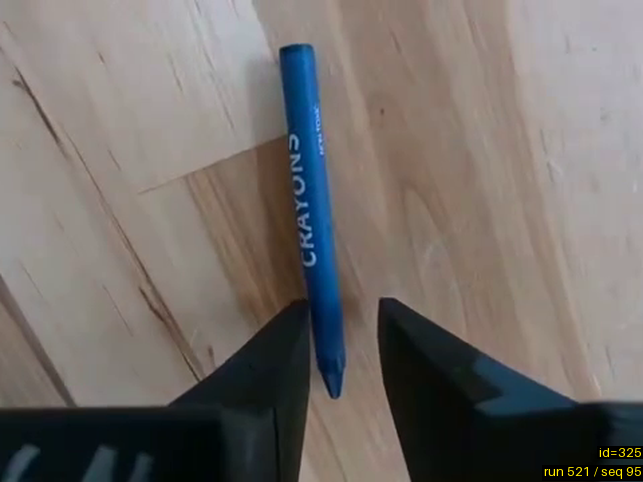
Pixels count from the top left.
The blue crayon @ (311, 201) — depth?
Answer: approximately 3.9 inches
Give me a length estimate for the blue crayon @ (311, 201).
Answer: approximately 3.3 inches
